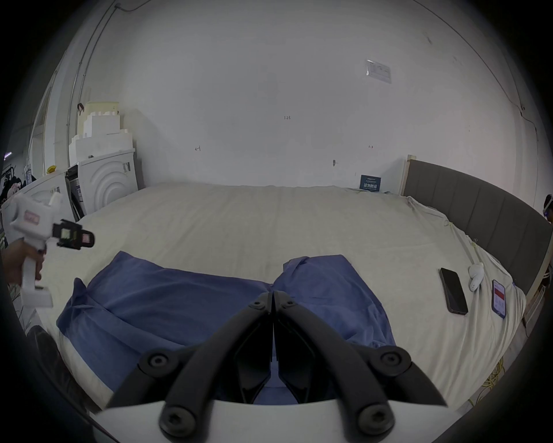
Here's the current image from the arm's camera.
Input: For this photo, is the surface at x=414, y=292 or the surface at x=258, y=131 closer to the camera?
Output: Pretty sure it's the surface at x=414, y=292.
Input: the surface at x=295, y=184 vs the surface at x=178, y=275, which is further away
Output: Looks like the surface at x=295, y=184.
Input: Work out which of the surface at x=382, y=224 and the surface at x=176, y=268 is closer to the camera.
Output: The surface at x=176, y=268 is closer to the camera.
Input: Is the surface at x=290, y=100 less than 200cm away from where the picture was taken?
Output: Yes
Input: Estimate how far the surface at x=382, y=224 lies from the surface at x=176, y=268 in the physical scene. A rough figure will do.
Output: That's roughly 68cm.
